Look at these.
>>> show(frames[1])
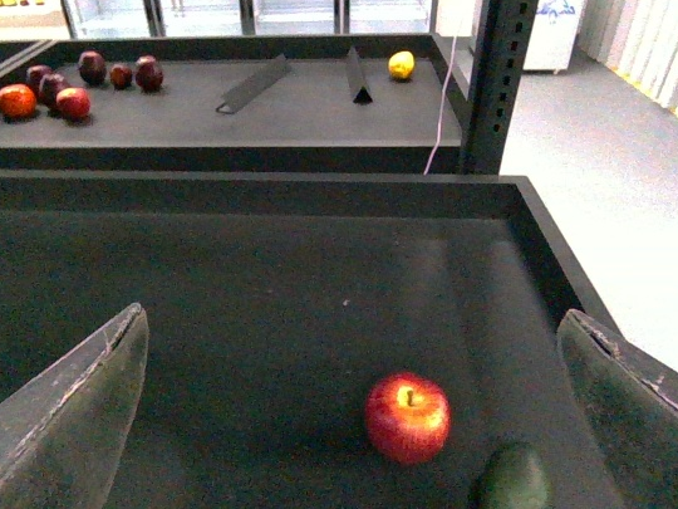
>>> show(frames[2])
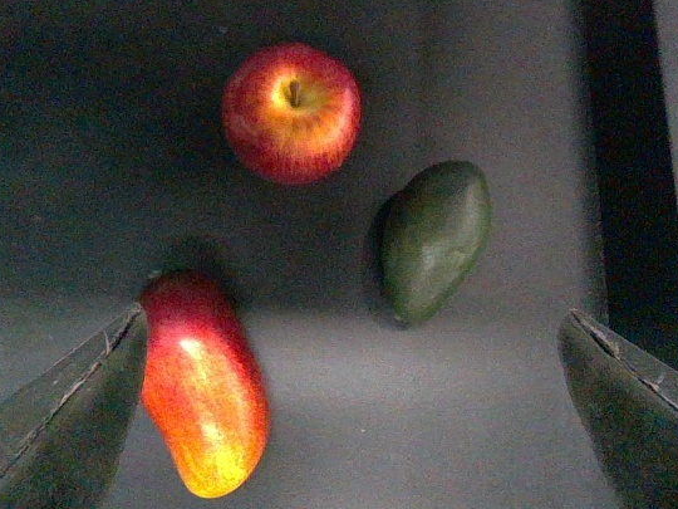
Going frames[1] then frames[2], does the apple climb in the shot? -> yes
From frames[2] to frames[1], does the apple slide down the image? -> yes
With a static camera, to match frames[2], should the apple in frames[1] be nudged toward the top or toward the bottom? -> toward the top
